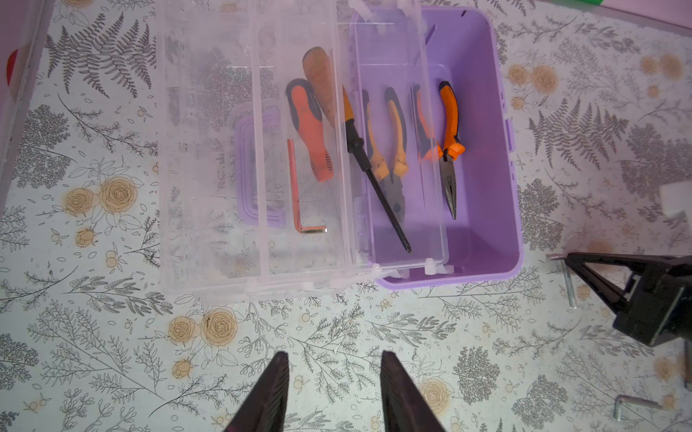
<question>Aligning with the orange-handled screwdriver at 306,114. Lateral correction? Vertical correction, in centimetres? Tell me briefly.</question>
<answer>About 2.3 centimetres left and 7.5 centimetres up.</answer>
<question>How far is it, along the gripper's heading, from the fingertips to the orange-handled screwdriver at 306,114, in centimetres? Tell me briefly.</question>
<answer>Roughly 16.4 centimetres ahead of the tips.</answer>
